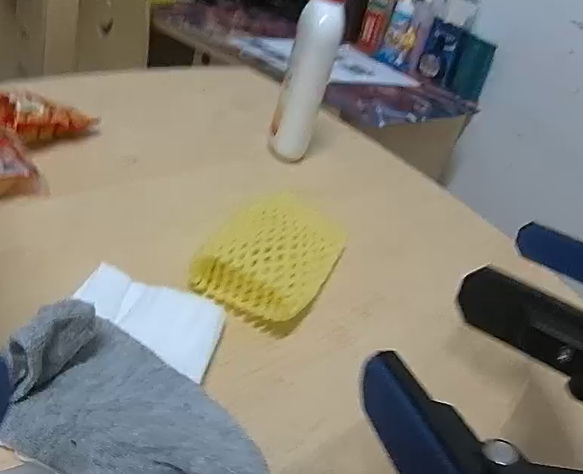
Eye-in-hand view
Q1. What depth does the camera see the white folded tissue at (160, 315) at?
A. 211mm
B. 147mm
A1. A. 211mm

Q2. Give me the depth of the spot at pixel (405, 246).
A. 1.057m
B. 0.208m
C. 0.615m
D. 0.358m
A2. D. 0.358m

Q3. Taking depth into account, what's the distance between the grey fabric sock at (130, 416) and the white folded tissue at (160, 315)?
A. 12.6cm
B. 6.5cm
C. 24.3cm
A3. B. 6.5cm

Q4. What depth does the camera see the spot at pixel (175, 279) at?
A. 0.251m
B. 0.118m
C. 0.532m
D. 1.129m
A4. A. 0.251m

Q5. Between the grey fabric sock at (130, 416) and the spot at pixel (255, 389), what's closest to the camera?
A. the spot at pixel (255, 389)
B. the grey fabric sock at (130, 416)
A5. B. the grey fabric sock at (130, 416)

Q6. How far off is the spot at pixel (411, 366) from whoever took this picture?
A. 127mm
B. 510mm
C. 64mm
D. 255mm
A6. D. 255mm

